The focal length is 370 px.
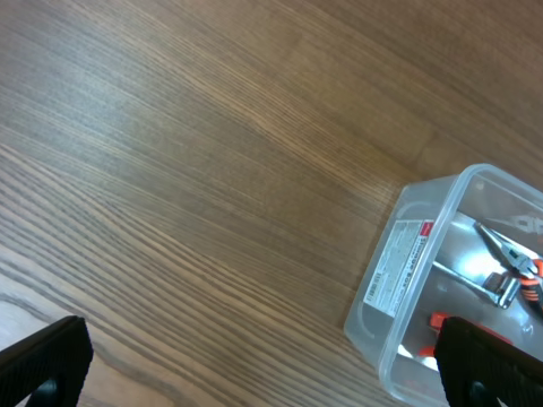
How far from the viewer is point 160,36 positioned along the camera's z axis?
0.317m

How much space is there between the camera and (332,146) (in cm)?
35.0

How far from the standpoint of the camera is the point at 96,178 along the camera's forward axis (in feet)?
1.005

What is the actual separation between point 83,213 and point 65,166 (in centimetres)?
4.1

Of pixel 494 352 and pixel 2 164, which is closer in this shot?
pixel 494 352

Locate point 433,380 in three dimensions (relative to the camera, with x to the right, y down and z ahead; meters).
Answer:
(0.162, 0.178, 0.367)

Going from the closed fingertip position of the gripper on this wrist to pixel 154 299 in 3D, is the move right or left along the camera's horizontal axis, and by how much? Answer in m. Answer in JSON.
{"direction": "left", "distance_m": 0.099}

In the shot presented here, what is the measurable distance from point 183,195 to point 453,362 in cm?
26.6

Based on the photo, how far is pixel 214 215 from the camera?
327 mm

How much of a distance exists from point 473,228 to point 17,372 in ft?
1.324

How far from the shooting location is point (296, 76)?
1.124ft

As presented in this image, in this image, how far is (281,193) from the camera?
13.36 inches

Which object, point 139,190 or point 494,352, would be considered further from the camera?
point 139,190

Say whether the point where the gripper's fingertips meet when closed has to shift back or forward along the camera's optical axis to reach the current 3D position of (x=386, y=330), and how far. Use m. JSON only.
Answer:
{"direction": "forward", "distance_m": 0.177}

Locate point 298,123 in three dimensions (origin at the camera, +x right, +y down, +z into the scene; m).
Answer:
(0.024, -0.074, 0.343)

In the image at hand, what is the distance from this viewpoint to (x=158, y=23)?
0.317 meters

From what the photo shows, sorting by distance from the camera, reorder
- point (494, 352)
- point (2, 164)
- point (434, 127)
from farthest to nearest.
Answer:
point (434, 127) → point (2, 164) → point (494, 352)

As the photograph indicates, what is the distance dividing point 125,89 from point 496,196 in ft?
1.069

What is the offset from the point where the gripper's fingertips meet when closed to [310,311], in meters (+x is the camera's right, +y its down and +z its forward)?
(0.039, 0.068, 0.251)

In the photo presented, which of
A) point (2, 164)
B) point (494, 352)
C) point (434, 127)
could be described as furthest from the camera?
point (434, 127)

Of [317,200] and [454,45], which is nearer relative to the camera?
[317,200]

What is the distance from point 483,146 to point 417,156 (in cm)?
7.8

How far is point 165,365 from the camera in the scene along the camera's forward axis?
31.9 centimetres

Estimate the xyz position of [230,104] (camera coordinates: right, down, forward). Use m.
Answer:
(-0.037, -0.089, 0.330)

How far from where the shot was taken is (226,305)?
32.9 centimetres

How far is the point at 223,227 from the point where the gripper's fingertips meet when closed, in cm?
23.7

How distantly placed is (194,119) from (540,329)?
42.5 cm
